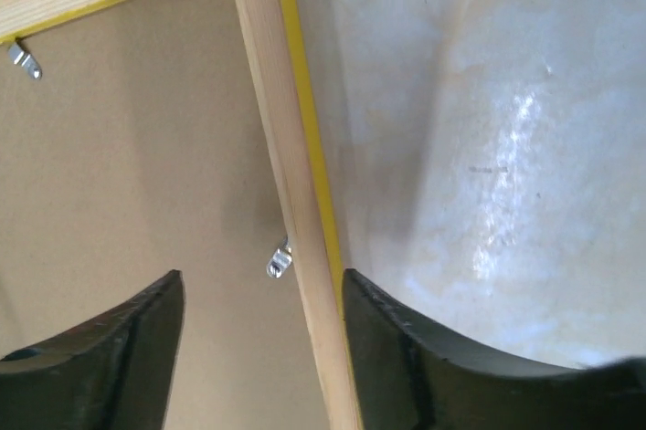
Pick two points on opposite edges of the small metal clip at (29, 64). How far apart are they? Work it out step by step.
Actual span ≈ 1.8 cm
Edge pixels: (10, 47), (41, 76)
Span in pixels = √((41 - 10)² + (76 - 47)²) = 42 px
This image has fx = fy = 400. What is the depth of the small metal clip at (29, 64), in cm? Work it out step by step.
Depth = focal length × actual span / span in pixels = 400 × 1.8 / 42 = 17.1 cm
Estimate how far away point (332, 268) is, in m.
0.157
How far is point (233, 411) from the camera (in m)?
0.233
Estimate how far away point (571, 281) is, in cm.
14.8
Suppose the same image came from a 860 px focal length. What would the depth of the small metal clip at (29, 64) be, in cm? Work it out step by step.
Depth = focal length × actual span / span in pixels = 860 × 1.8 / 42 = 36.9 cm
